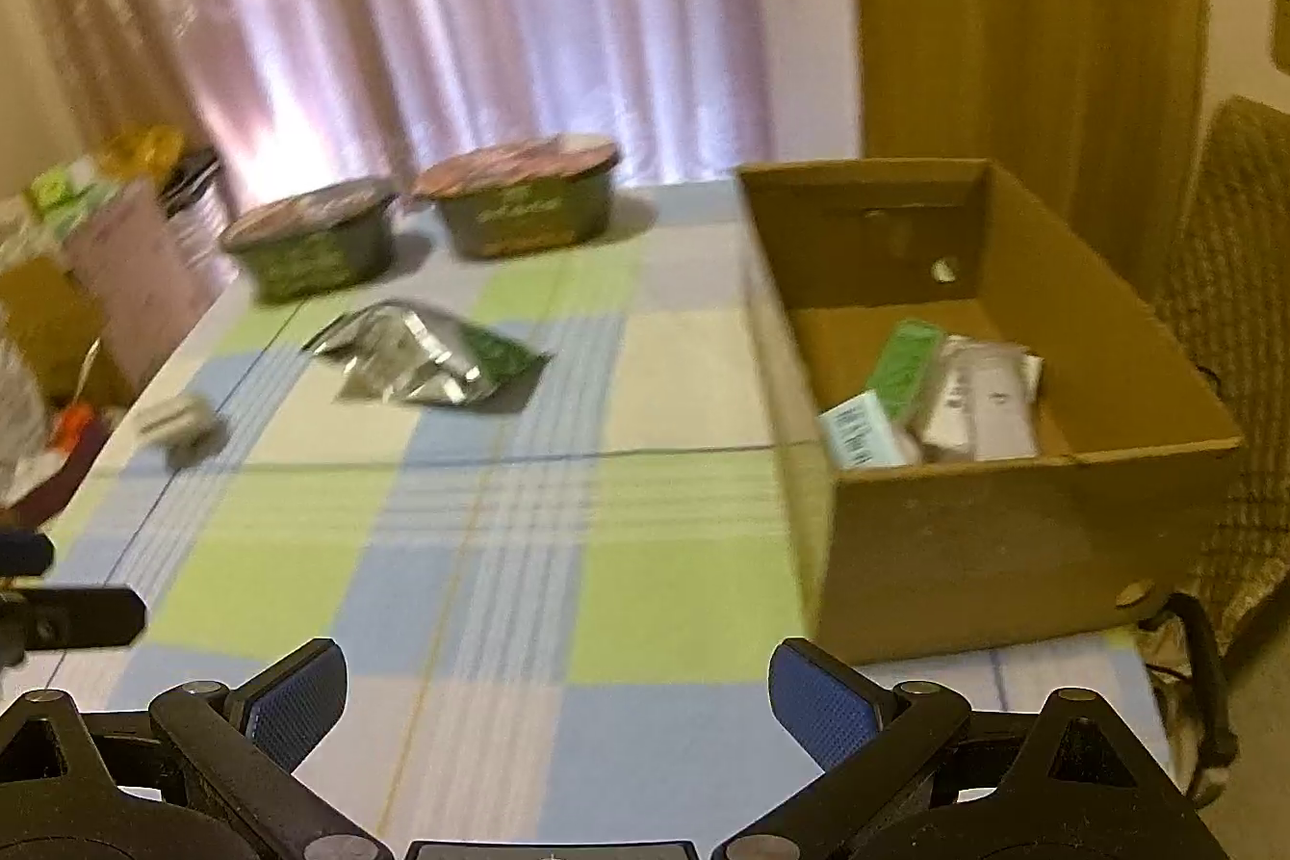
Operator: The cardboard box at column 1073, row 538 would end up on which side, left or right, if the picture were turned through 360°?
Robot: right
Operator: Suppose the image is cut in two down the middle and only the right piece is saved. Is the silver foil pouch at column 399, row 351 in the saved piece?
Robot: no
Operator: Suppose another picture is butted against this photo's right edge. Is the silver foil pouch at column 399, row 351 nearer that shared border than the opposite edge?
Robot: no
